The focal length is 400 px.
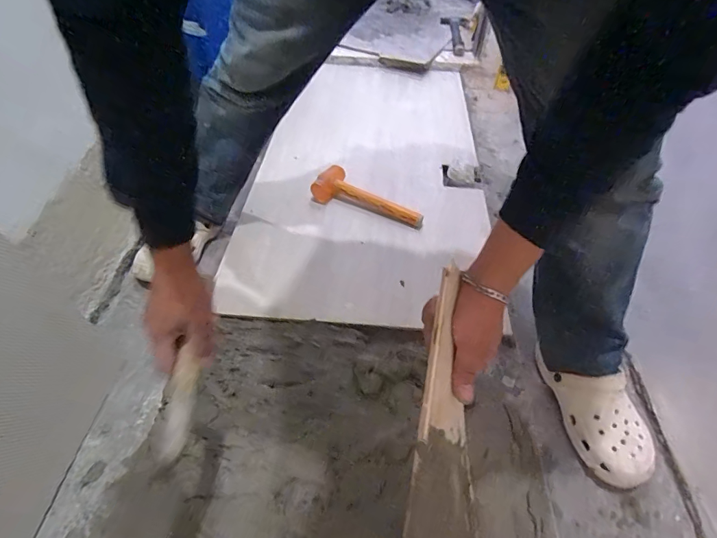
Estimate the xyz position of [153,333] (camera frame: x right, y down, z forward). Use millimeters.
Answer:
(-227, 72, 443)

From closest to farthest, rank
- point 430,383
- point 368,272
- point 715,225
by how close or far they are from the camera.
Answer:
1. point 430,383
2. point 715,225
3. point 368,272

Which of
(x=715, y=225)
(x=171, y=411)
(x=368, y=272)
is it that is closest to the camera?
(x=171, y=411)

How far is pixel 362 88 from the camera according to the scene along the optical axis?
56.15 inches

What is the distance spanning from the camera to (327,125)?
4.057 feet

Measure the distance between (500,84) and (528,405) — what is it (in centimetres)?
124.2

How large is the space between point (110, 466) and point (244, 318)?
12.01 inches

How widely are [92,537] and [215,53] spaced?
75.1 cm

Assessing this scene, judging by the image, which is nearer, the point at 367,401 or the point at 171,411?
the point at 171,411

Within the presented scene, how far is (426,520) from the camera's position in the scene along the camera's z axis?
539mm

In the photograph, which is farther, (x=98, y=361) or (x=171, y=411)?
(x=98, y=361)

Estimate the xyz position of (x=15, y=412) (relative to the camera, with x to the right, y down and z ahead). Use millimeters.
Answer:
(-493, 207, 570)

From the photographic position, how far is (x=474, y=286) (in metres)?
0.40

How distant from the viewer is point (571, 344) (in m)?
0.62

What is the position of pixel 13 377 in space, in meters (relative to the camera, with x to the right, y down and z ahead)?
(-0.491, 0.156, 0.568)

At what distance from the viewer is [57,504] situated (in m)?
0.56

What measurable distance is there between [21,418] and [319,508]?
1.487 feet

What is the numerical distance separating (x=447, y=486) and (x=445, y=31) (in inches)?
73.46

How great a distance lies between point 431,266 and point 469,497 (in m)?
0.45

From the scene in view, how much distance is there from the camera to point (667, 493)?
0.56 m

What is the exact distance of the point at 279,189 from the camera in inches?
40.77

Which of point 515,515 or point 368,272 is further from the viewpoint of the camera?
point 368,272

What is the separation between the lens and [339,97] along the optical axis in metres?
1.36
